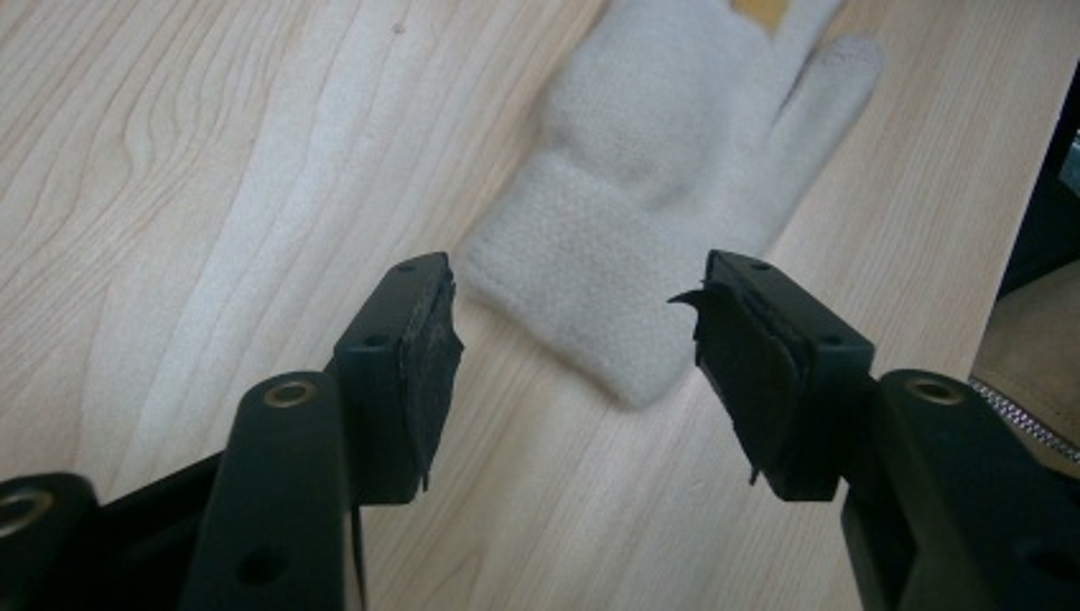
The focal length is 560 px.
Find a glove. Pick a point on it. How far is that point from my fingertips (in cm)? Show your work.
Where the fingertips would meet: at (564, 281), depth: about 10.8 cm
Glove: at (668, 171), depth: about 16.9 cm
Forward = object depth - fingertip depth = 16.9 - 10.8 = 6.1 cm
Right of the fingertips: about 3.5 cm
Down from the fingertips: about -3.6 cm
Straight-line distance = sqrt(forward^2 + right^2 + down^2) = sqrt(6.1^2 + 3.5^2 + (-3.6)^2) = 7.9 cm
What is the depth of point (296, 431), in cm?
6.7
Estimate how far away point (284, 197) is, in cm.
17.4
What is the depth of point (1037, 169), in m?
0.214
